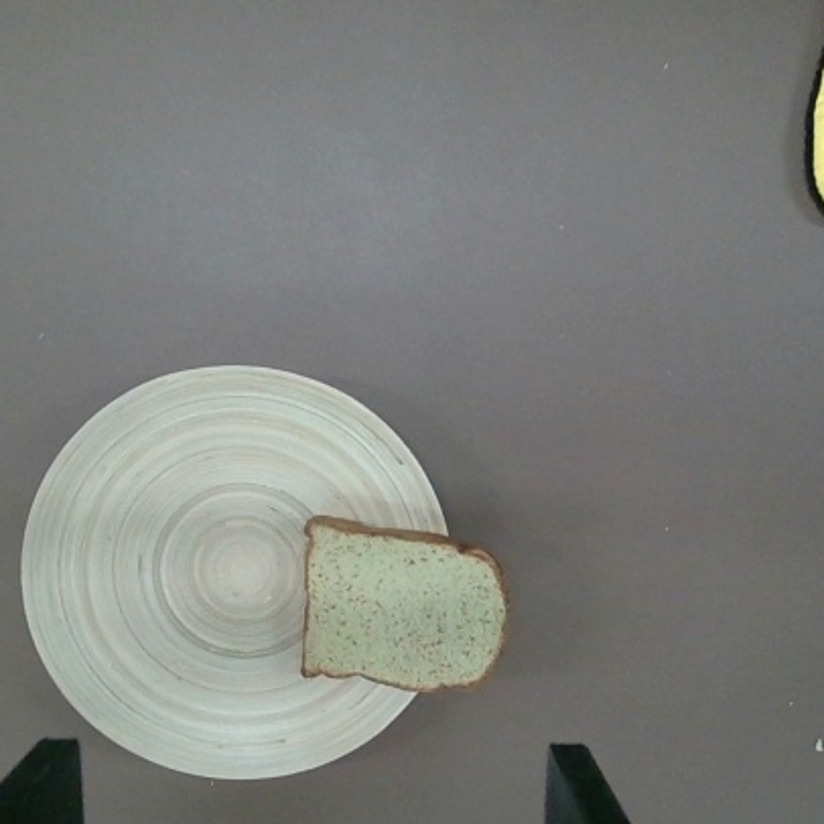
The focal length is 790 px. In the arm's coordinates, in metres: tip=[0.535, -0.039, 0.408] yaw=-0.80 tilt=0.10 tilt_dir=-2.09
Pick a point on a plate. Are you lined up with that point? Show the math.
Plate: at (165, 542)
Spot straight below the gripper: (336, 448)
Error right in the picture ≈ -0.124 m
Error up in the picture ≈ -0.068 m
Picture right, in the arm's axes = (cos(yaw), sin(yaw)) = (cos(-0.80), sin(-0.80)) = (0.697, -0.717)
Picture up, in the arm's axes = (-sin(yaw), cos(yaw)) = (0.717, 0.697)
Move = error right · picture right + error up · picture up = -0.124 · (0.697, -0.717) + (-0.068) · (0.717, 0.697) = (-0.135, 0.042) m
New position = tip + move = (0.535, -0.039) + (-0.135, 0.042) = (0.400, 0.003) m
Length of the move = √((-0.135)² + 0.042²) = 0.141 m
Lined up (within 0.02 m)? 0.141 ≥ 0.02, so no
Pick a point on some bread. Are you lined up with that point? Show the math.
Bread: at (408, 605)
Spot straight below the gripper: (336, 448)
Error right in the picture ≈ 0.047 m
Error up in the picture ≈ -0.105 m
Picture right, in the arm's axes = (cos(yaw), sin(yaw)) = (cos(-0.80), sin(-0.80)) = (0.697, -0.717)
Picture up, in the arm's axes = (-sin(yaw), cos(yaw)) = (0.717, 0.697)
Move = error right · picture right + error up · picture up = 0.047 · (0.697, -0.717) + (-0.105) · (0.717, 0.697) = (-0.043, -0.107) m
New position = tip + move = (0.535, -0.039) + (-0.043, -0.107) = (0.492, -0.146) m
Length of the move = √((-0.043)² + (-0.107)²) = 0.115 m
Lined up (within 0.02 m)? 0.115 ≥ 0.02, so no
